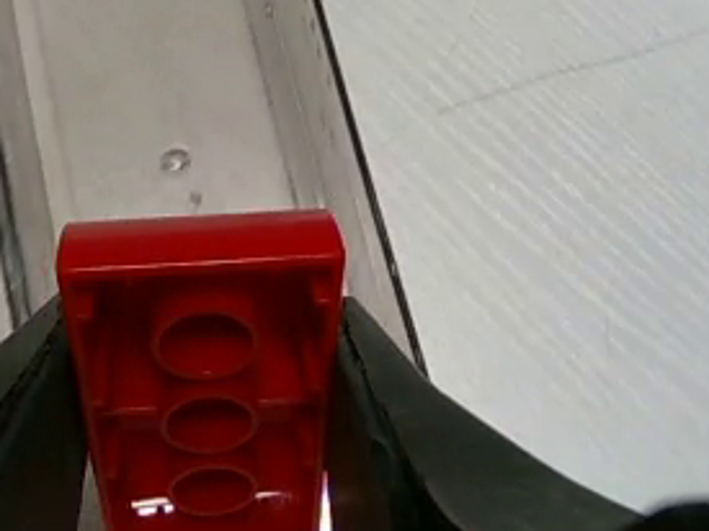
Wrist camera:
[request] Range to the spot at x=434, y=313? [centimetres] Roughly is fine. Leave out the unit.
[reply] 28
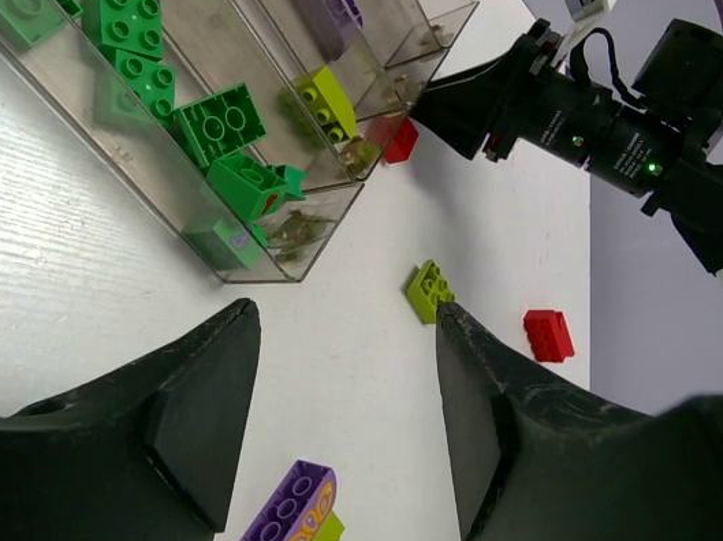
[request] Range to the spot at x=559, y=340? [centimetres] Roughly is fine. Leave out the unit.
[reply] 62
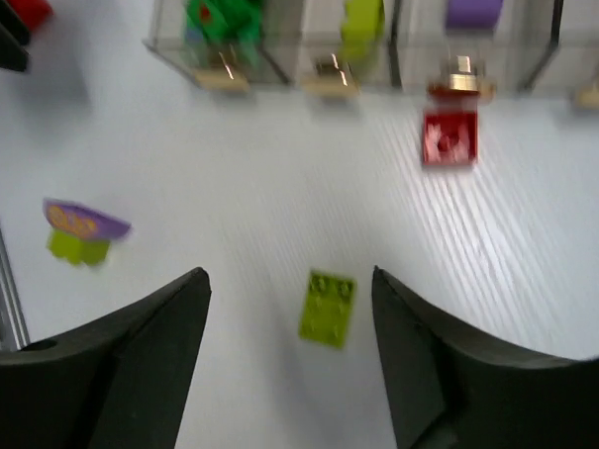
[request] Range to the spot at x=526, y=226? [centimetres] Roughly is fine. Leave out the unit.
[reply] 24
